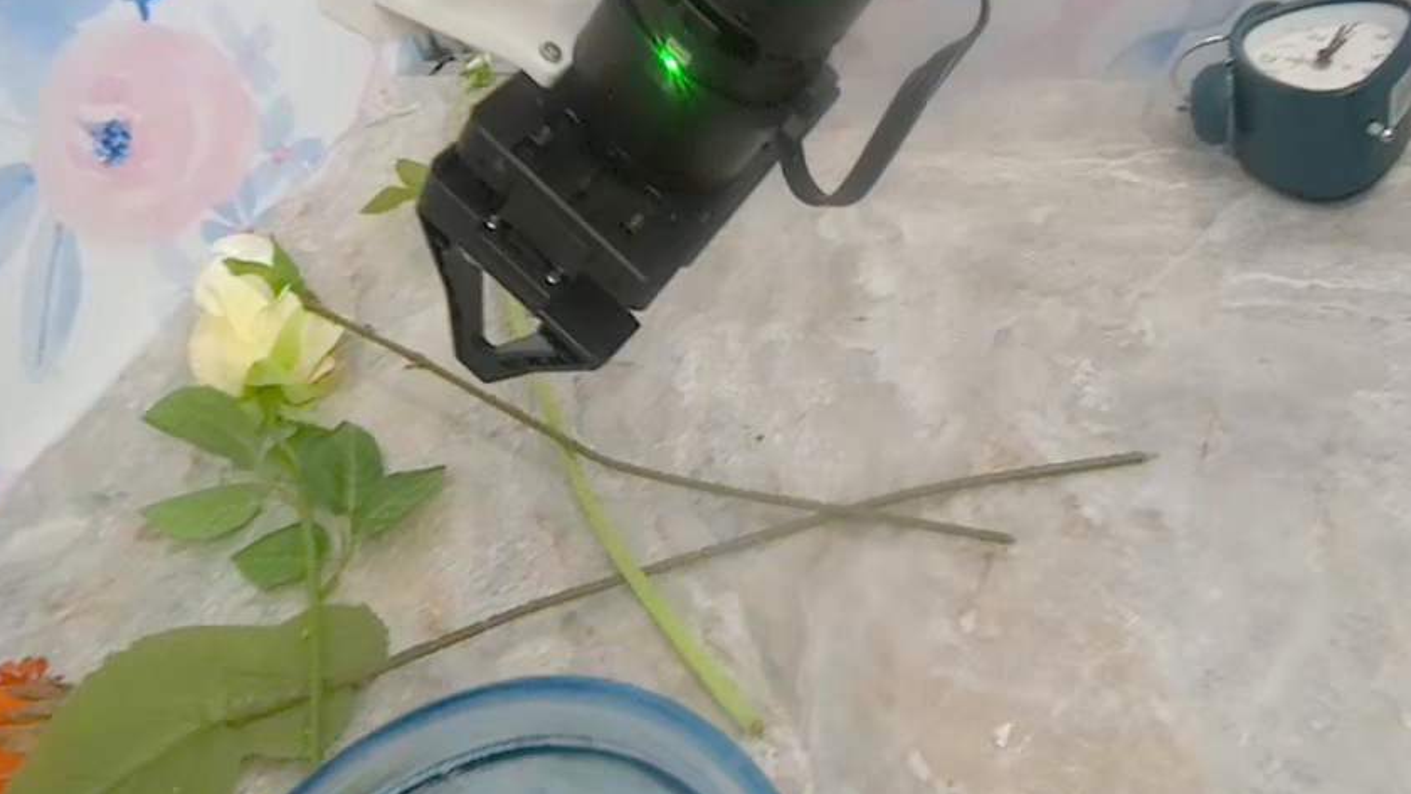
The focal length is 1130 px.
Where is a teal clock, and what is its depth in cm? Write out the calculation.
Location: (1307, 89)
Opposite edges: (1305, 0), (1305, 199)
Size in pixels = 199 - 0 = 199 px
True size ≈ 9.1 cm
Distance = focal length * true size / size in pixels = 1130 * 9.1 / 199 = 51.7 cm
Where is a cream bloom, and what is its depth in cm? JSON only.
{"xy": [264, 342], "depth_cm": 55.8}
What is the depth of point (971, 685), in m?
0.395
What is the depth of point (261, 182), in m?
0.735
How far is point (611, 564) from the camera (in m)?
0.466
